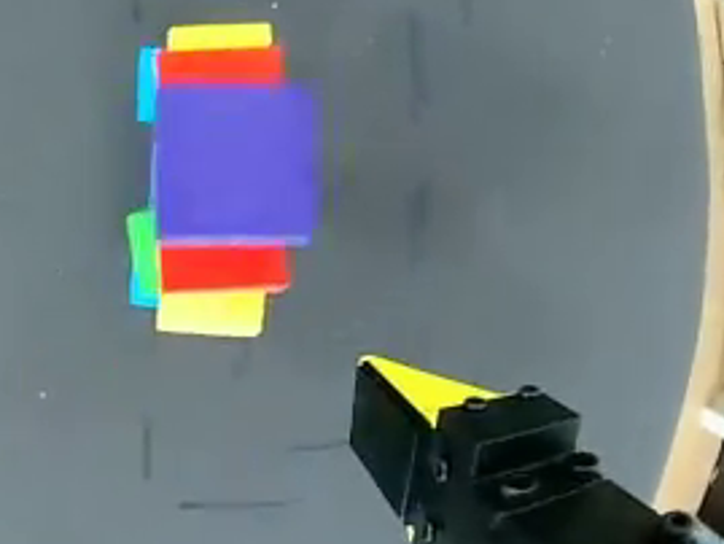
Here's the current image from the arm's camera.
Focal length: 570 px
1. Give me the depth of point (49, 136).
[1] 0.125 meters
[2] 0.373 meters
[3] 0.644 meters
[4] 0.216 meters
4
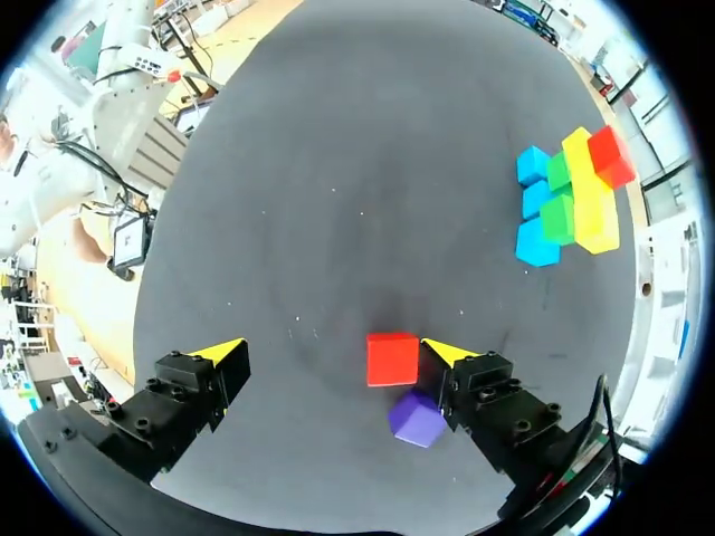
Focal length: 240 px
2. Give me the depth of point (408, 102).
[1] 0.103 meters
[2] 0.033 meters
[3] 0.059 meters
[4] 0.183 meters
4
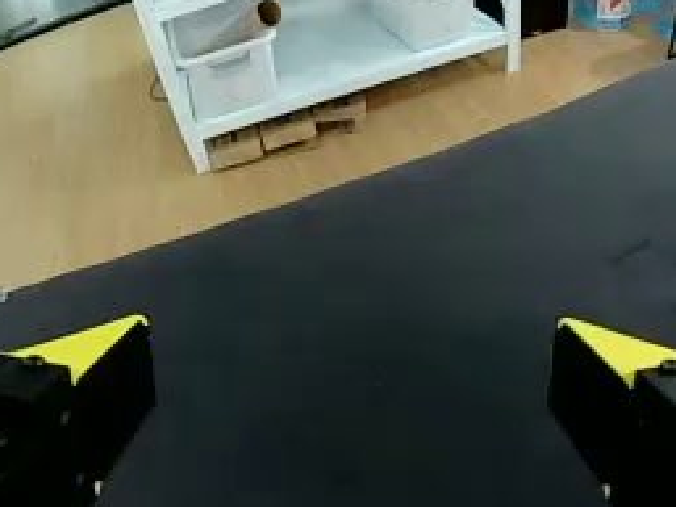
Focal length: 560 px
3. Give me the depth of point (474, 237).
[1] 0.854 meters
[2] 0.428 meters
2
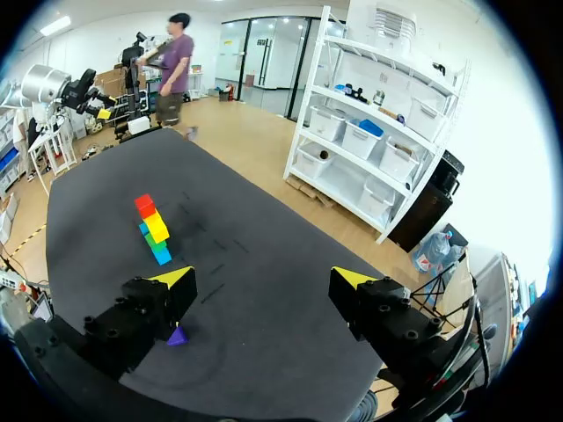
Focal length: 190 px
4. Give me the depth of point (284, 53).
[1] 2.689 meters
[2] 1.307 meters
1
